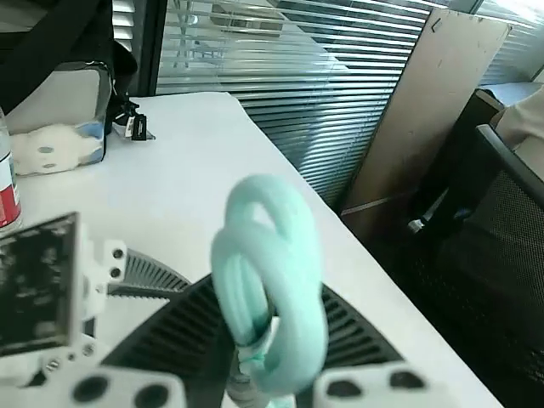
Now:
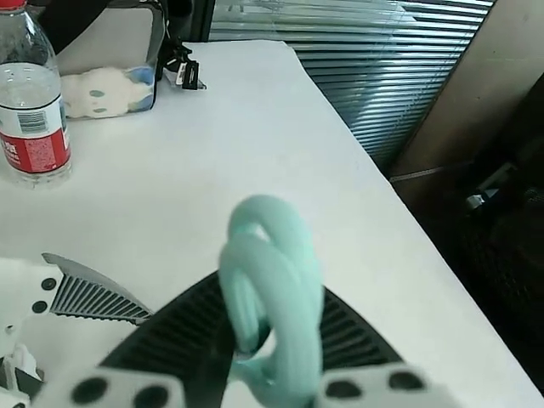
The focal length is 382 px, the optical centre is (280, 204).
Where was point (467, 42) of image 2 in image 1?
[394, 84]
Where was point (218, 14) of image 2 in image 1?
[163, 70]
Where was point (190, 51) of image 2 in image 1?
[138, 105]
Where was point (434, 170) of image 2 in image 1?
[380, 201]
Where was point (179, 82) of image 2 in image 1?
[128, 135]
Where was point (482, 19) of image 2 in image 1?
[404, 65]
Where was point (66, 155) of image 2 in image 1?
[17, 211]
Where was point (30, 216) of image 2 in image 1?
out of view
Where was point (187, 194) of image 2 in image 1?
[141, 239]
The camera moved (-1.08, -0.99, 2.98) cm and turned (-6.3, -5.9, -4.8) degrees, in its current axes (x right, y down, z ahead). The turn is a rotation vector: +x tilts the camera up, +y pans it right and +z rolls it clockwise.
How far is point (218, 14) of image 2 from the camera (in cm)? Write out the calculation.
In image 1: (163, 70)
Lens distortion: small
With the camera's turn undone = (163, 70) rotated by (6.3, 5.9, 4.8) degrees = (214, 17)
Parallax in x = 214 − 218 = -4 px, too small to triangulate
Estimated depth ≈ 69.5 cm
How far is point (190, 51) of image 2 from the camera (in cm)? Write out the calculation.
In image 1: (138, 105)
Lens distortion: small
With the camera's turn undone = (138, 105) rotated by (6.3, 5.9, 4.8) degrees = (187, 52)
Parallax in x = 187 − 190 = -3 px, too small to triangulate
Estimated depth ≈ 52.9 cm
